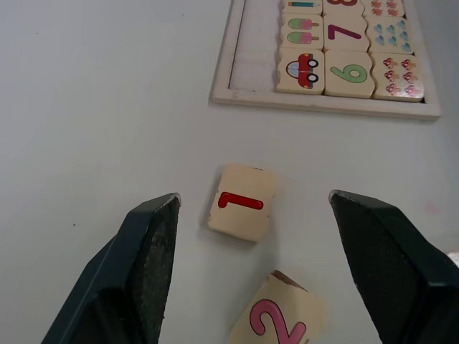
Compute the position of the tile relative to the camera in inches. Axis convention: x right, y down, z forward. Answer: (2.8, -2.5, 6.7)
